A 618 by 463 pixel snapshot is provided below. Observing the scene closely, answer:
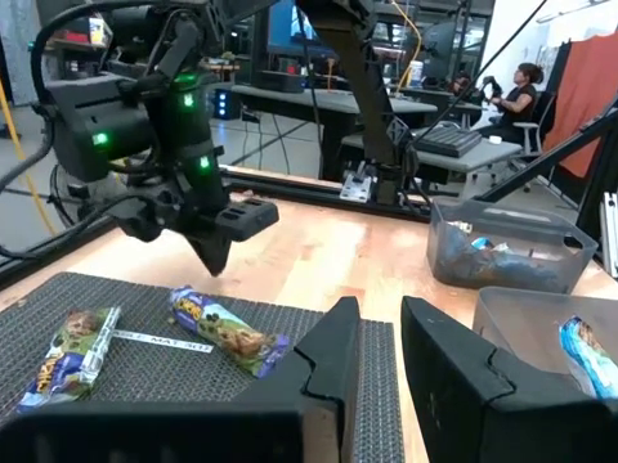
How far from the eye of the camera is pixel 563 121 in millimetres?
3147

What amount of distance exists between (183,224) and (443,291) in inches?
12.27

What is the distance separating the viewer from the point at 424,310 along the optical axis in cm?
9.4

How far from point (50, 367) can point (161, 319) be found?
10.3 centimetres

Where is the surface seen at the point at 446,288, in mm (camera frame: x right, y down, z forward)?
(171, 71, 506)

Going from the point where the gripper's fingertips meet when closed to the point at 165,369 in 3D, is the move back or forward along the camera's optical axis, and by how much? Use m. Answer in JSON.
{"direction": "forward", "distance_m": 0.230}

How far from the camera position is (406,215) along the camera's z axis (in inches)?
28.59

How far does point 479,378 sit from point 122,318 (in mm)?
391

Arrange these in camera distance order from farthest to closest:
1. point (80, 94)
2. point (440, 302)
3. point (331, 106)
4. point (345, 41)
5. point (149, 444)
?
point (331, 106), point (345, 41), point (440, 302), point (80, 94), point (149, 444)

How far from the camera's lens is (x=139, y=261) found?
0.499 m

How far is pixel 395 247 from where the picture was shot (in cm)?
61.2

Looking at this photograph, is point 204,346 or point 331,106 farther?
point 331,106

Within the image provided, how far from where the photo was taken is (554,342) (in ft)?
1.226

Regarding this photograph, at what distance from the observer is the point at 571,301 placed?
356mm

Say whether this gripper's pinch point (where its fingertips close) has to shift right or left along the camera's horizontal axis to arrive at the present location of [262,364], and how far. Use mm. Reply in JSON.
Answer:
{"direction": "left", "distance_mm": 55}

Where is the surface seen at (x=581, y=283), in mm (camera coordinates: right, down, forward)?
(381, 73, 552)

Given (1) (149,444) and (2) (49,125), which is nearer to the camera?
(1) (149,444)

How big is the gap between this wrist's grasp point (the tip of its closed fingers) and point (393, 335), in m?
0.315

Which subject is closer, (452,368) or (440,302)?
(452,368)

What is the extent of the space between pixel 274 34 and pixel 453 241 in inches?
36.74

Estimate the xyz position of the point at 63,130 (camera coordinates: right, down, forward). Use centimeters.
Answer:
(-18.5, -7.6, 32.8)

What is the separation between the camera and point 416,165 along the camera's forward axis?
730 millimetres

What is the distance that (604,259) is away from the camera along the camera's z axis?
608 mm

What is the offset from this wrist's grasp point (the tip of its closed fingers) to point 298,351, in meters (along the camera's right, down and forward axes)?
(-0.020, 0.001, -0.034)

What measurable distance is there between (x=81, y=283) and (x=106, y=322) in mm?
103

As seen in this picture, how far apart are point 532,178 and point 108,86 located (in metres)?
0.646

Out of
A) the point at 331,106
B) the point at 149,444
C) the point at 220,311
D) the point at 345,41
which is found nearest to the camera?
the point at 149,444
